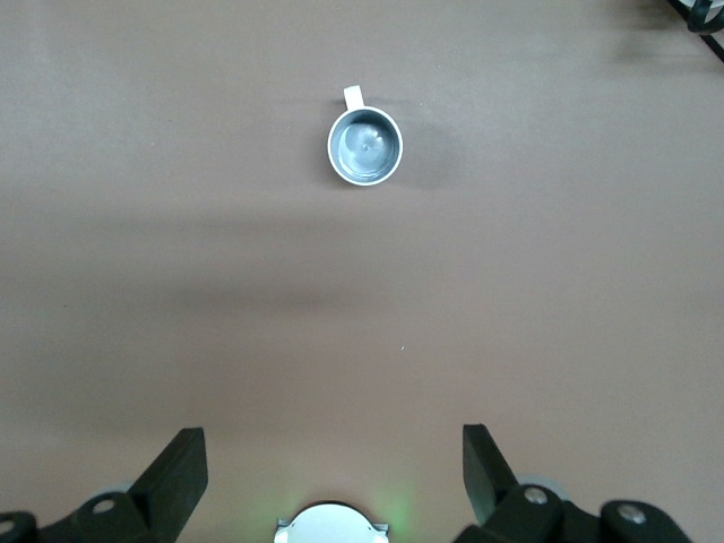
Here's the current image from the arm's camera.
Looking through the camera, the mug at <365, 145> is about 22.0 inches away.
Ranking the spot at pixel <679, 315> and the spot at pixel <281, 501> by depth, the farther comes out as the spot at pixel <281, 501>.
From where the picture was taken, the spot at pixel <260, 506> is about 28.5 inches away.
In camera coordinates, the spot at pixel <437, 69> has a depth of 21.2 inches.
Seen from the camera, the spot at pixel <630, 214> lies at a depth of 22.7 inches.
